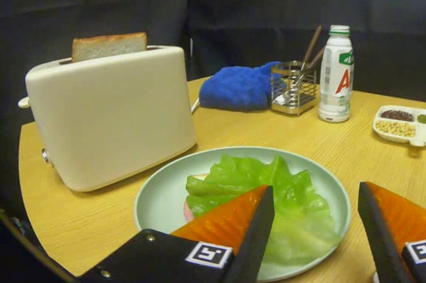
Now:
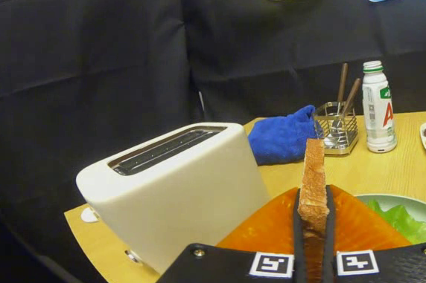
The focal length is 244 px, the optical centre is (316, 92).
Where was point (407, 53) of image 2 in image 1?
[390, 33]
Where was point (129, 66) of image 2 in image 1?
[129, 5]
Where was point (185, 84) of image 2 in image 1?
[179, 28]
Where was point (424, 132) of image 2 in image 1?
[381, 113]
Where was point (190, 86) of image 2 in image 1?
[183, 31]
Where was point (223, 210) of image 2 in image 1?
[135, 124]
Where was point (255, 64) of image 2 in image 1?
[244, 21]
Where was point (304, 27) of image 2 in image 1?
out of view
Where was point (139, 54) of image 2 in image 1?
out of view
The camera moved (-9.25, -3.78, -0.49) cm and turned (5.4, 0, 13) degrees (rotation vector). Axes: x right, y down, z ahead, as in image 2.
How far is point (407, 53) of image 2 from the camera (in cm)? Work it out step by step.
Match in image 1: (390, 33)
Lens distortion: too large to triangulate
Depth by eye ≈ 63.6 cm
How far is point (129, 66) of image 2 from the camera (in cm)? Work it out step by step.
Match in image 1: (129, 5)
Lens distortion: too large to triangulate
Depth by eye ≈ 74.1 cm
